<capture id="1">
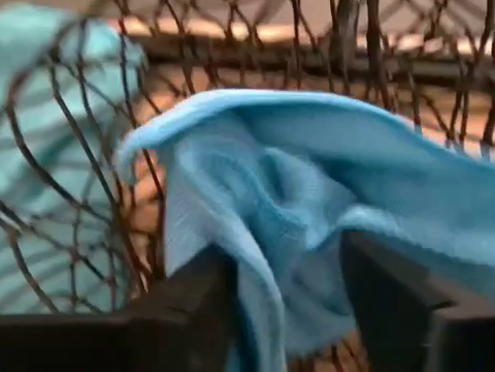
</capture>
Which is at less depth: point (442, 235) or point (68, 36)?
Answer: Point (442, 235).
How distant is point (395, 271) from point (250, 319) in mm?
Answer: 38mm.
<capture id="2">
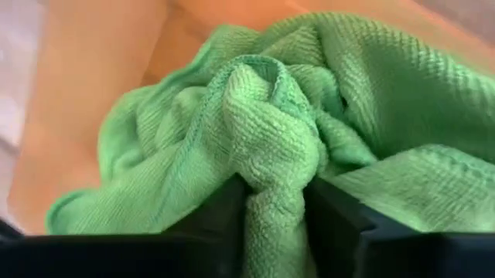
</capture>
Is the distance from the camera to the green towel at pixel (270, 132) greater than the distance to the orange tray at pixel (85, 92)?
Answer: No.
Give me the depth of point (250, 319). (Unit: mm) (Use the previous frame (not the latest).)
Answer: 87mm.
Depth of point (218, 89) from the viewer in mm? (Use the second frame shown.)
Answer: 107mm.
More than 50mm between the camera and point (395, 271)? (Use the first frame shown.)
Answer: Yes.
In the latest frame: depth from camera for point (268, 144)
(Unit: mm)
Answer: 87mm.
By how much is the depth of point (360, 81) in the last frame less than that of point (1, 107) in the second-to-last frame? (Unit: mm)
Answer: 229mm.
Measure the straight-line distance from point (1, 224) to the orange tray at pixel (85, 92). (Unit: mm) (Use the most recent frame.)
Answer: 193mm.
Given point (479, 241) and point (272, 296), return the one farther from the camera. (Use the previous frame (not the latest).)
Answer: Point (479, 241).
